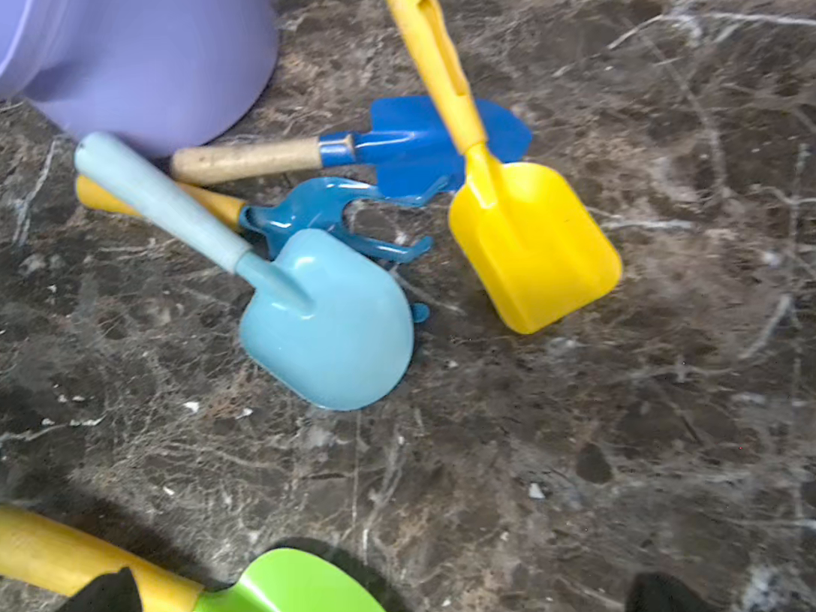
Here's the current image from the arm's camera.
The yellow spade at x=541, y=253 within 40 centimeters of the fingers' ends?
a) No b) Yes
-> b) Yes
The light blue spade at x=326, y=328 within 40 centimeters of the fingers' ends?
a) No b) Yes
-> b) Yes
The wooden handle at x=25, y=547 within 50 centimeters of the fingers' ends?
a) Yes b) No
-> a) Yes
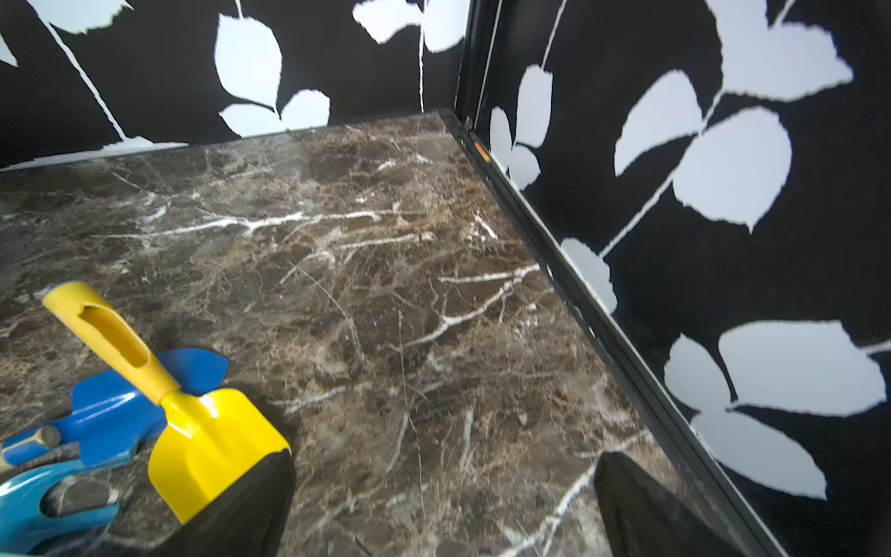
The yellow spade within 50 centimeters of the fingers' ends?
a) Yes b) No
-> a) Yes
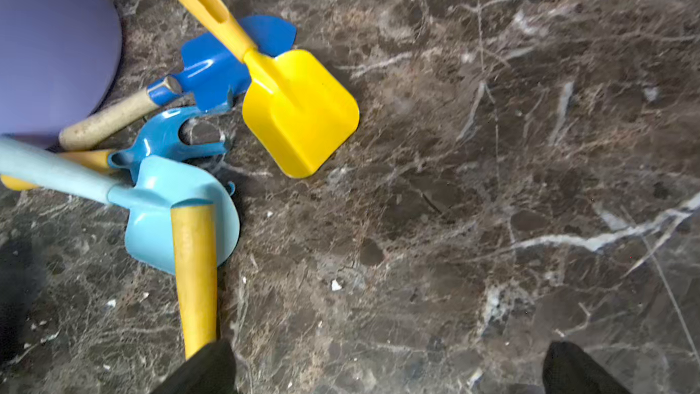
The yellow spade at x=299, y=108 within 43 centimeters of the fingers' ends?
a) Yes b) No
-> a) Yes
